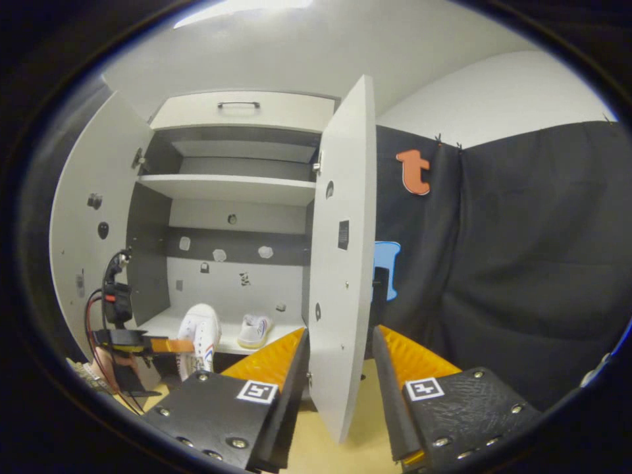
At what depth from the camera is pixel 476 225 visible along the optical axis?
2.990ft

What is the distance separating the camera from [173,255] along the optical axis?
0.655 metres

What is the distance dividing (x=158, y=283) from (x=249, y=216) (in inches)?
16.77

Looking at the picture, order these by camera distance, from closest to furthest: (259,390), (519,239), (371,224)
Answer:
(259,390), (371,224), (519,239)

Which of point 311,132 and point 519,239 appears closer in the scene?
point 311,132

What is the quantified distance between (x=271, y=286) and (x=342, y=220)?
0.536 metres

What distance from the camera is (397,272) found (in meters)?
0.931

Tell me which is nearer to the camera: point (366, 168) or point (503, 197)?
point (366, 168)

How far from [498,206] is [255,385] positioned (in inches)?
48.71

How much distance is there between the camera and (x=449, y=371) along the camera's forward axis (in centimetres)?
7.1

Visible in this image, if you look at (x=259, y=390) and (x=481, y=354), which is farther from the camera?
(x=481, y=354)

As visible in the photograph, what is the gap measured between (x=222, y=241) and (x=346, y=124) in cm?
59.5

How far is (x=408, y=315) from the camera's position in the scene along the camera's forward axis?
0.920 meters

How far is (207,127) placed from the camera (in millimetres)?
437

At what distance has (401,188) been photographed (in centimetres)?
96.4

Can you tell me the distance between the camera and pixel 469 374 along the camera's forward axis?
0.185ft

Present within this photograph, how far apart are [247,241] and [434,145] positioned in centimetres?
120.6

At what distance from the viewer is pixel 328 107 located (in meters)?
0.497

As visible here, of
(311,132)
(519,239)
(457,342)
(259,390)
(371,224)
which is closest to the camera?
(259,390)

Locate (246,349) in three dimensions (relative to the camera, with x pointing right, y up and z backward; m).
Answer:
(-0.175, -0.302, -0.428)

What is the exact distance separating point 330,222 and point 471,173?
46.32 inches

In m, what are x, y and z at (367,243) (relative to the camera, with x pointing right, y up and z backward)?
(0.053, -0.008, -0.217)

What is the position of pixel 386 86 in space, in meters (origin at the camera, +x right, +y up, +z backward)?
(0.698, 1.893, -1.704)
